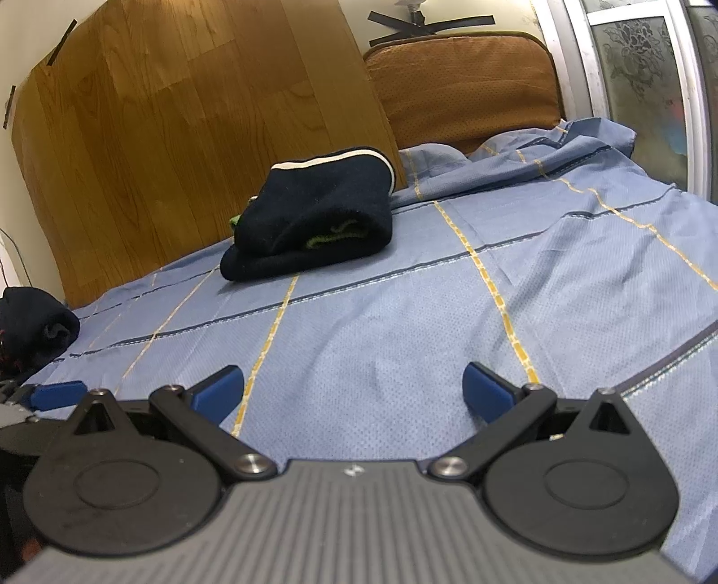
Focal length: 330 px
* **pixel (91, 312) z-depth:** 47.4 cm
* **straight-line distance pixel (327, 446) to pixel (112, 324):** 44.3 cm
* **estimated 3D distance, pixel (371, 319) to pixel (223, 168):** 33.5 cm
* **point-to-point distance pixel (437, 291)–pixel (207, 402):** 16.8 cm
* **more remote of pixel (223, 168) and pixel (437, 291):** pixel (223, 168)
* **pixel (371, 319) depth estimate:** 21.9 cm
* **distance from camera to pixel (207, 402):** 9.5 cm
